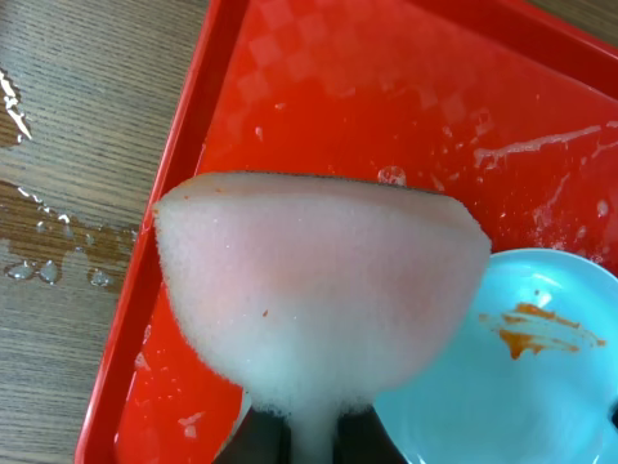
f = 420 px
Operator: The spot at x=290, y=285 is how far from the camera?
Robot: 7.3 cm
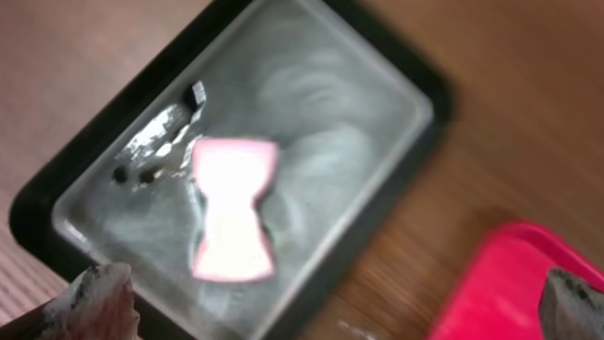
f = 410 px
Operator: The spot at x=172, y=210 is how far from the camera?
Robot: 30.4 cm
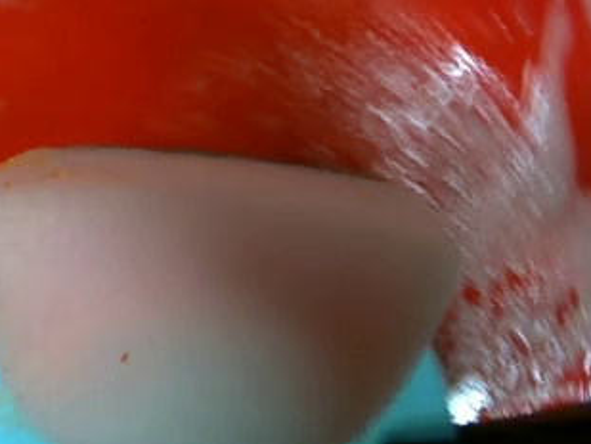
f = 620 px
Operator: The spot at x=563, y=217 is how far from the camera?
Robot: 21.2 cm
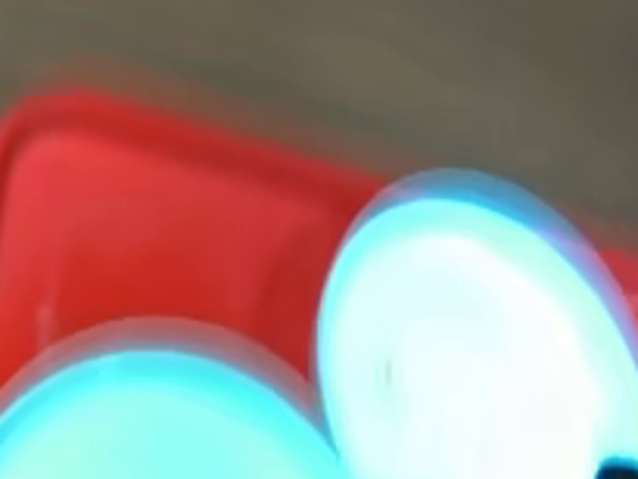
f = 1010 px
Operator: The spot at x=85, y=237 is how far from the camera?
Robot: 42.2 cm
